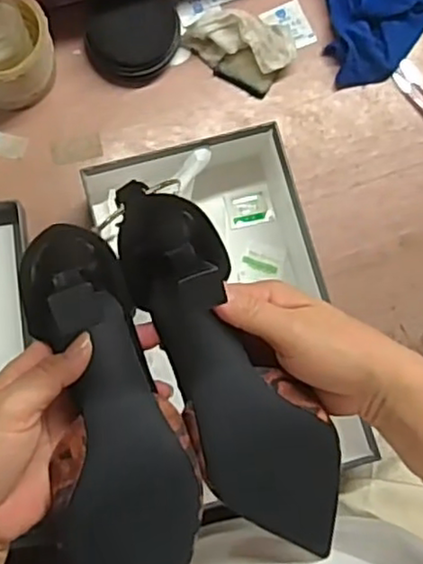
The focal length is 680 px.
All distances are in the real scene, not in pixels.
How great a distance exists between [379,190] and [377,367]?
337 mm

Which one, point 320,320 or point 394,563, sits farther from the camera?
point 394,563

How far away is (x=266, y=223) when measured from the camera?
0.663 meters

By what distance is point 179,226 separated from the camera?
1.291 feet

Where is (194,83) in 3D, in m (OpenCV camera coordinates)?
(-0.017, -0.202, 0.676)

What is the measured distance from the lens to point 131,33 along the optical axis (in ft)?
2.122

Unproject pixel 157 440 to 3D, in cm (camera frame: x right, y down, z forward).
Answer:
(-3.0, 8.5, 37.1)

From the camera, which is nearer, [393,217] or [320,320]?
[320,320]

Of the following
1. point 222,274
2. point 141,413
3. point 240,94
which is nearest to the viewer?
point 141,413

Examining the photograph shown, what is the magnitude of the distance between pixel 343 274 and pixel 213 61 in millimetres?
251

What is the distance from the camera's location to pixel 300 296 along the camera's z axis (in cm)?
40.3

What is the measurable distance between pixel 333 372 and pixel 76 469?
0.151 metres

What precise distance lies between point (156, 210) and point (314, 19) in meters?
0.404

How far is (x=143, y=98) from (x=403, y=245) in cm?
29.9

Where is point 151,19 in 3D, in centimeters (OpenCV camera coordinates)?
(-5.9, -25.9, 64.9)

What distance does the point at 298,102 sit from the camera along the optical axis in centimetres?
68.6

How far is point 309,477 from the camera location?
41.9 cm

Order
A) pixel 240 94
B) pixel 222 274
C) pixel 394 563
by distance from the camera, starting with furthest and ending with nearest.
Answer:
pixel 240 94
pixel 394 563
pixel 222 274

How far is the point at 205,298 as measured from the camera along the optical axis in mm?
389

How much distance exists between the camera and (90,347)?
377 millimetres

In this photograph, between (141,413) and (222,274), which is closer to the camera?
(141,413)

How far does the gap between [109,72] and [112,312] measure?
0.366 meters

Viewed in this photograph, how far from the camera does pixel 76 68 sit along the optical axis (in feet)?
2.196
